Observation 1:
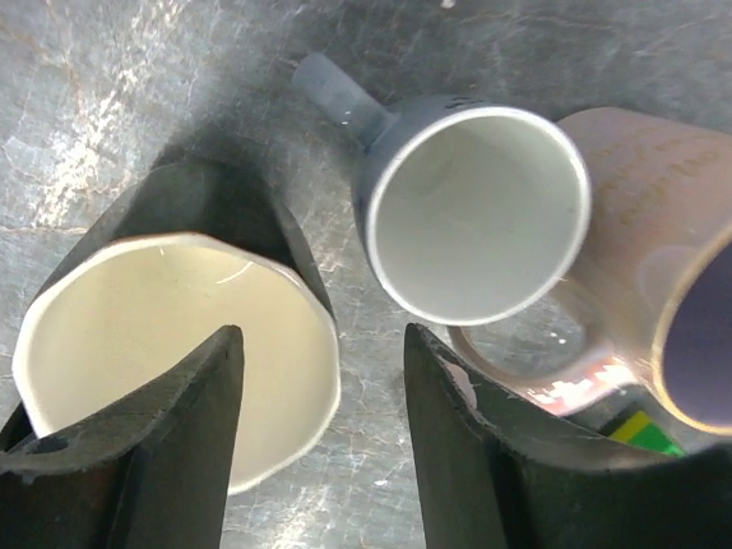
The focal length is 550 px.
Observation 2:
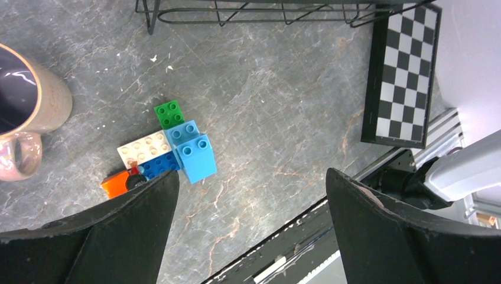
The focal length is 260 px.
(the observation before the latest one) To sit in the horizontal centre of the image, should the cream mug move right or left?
left
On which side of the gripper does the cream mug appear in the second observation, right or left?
left
